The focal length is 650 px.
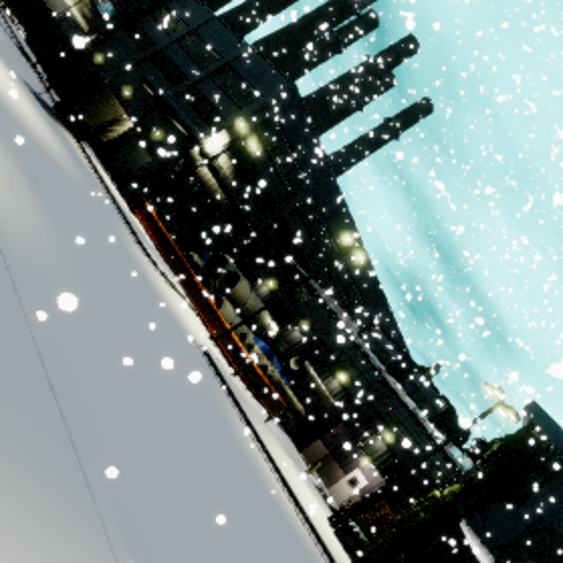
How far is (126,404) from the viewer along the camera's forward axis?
13.2 metres

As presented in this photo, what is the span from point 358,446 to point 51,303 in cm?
3245

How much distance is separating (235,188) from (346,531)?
3220 cm

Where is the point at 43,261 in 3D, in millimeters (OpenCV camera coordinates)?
(-4964, -262, 15559)

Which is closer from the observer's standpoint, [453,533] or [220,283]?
[453,533]

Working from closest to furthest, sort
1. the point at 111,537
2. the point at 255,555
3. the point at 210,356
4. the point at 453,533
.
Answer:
the point at 111,537 < the point at 255,555 < the point at 210,356 < the point at 453,533

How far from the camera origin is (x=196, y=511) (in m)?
12.2

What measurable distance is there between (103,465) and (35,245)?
298 inches

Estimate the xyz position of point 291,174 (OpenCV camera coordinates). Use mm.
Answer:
(1252, -8340, 56178)

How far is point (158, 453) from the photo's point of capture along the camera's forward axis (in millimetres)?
12754

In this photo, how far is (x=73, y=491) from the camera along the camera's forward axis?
295 inches

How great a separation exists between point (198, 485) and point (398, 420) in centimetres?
2891

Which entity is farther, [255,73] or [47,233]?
[255,73]

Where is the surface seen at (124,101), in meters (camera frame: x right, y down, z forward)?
(-12.27, -14.16, 60.96)

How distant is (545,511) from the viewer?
2436 centimetres

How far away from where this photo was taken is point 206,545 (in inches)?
443

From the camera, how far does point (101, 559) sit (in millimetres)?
6824

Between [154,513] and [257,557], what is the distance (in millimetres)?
4592

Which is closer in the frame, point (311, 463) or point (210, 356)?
point (210, 356)

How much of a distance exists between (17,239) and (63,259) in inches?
111

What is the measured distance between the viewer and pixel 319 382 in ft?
136

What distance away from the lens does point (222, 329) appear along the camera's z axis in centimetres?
3943

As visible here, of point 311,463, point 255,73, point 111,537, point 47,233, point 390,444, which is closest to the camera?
point 111,537
